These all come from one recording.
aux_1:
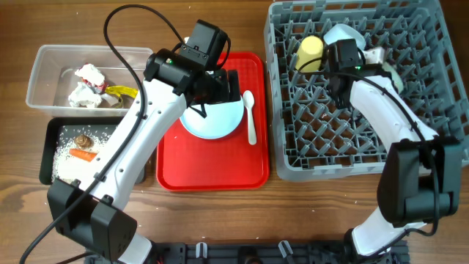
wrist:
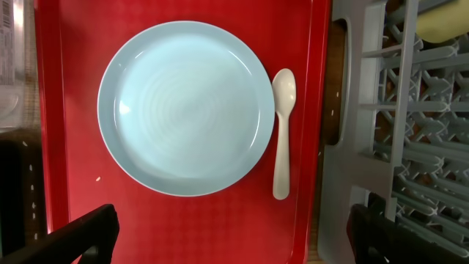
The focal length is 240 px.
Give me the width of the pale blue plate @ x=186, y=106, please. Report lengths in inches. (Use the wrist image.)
7.4
